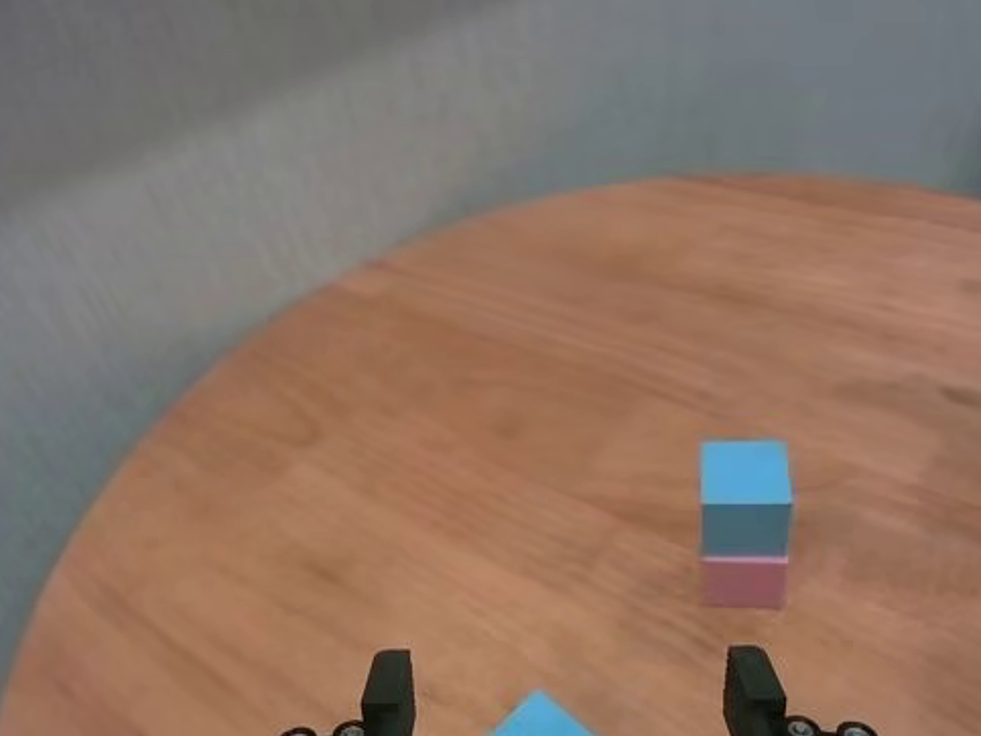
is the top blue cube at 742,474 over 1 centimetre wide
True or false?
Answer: true
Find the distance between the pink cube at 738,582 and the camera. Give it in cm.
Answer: 29.8 centimetres
